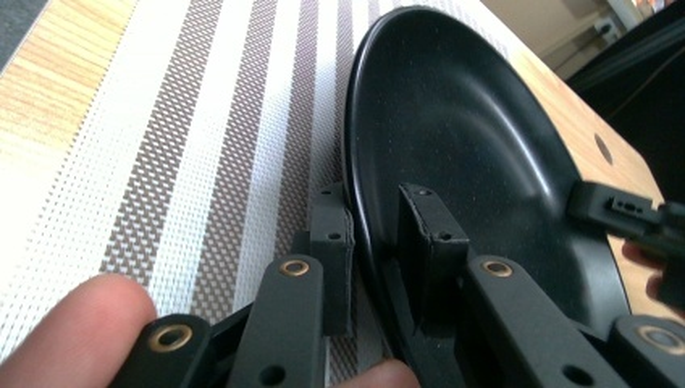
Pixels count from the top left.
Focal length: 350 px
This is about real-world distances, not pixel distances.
The straight-line distance between pixel 209,178 and pixel 29,296 is 51 mm.
The distance from pixel 655,60 to pixel 584,231 is 1526 mm.
Looking at pixel 309,34 and pixel 655,60, the camera sits closer to pixel 309,34.
